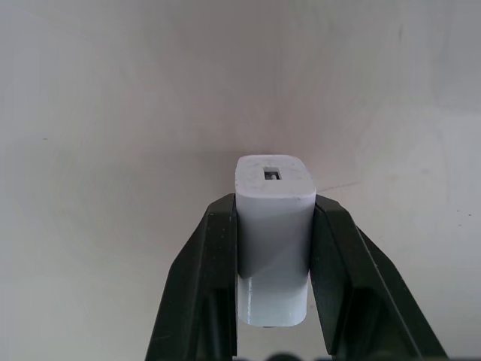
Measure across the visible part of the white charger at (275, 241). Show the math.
Real size ≈ 5.6 cm
Edges: (275, 155), (275, 326)
Size in the image = 326 − 155 = 171 px
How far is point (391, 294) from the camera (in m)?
0.061
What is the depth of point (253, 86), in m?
0.098
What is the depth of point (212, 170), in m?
0.111
